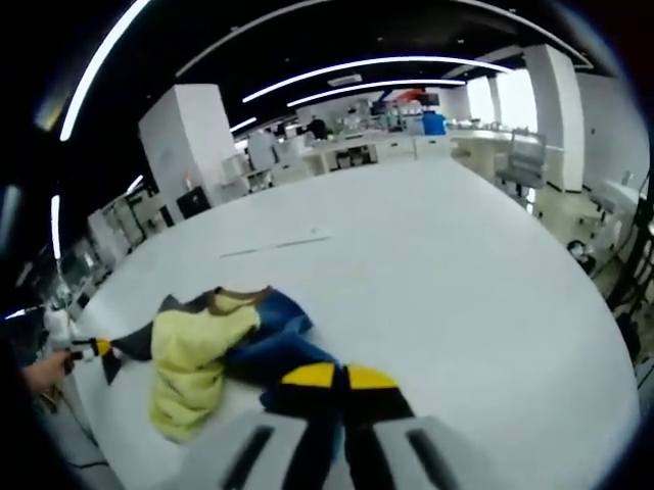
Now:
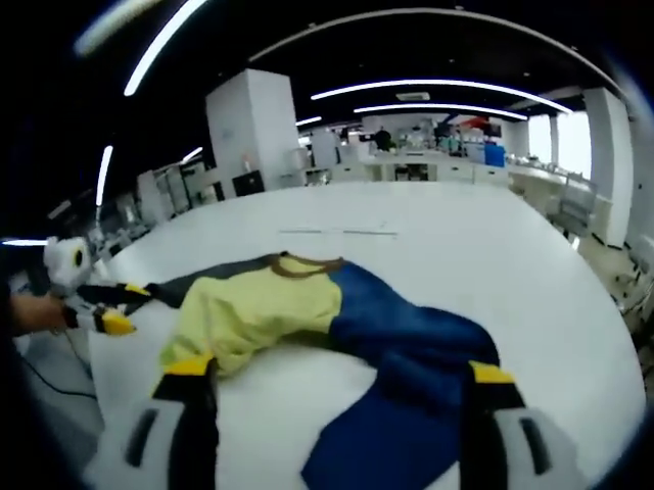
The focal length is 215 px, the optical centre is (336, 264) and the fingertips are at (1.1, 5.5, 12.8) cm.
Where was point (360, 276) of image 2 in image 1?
[281, 304]
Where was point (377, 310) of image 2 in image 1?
[293, 335]
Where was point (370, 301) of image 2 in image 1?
[287, 328]
